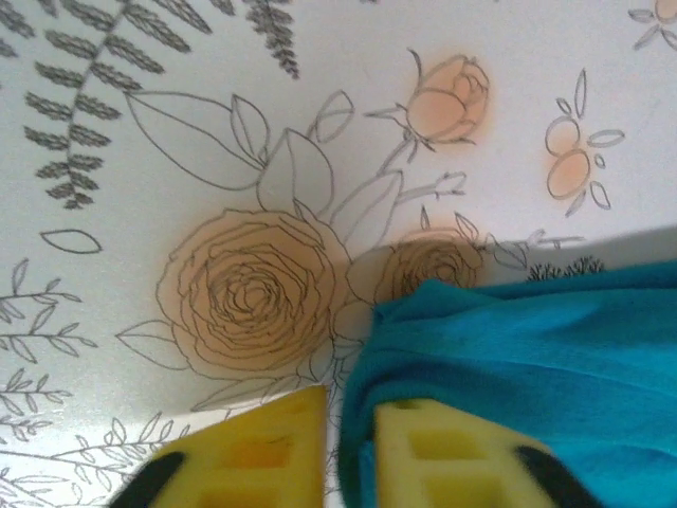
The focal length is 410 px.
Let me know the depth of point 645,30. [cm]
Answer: approx. 9.3 cm
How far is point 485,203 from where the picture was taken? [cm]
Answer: approx. 9.7 cm
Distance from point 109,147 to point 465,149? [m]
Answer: approx. 0.070 m
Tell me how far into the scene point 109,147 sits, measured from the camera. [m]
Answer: approx. 0.070 m
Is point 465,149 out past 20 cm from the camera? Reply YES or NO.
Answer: NO
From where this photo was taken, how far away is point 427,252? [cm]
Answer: approx. 9.7 cm
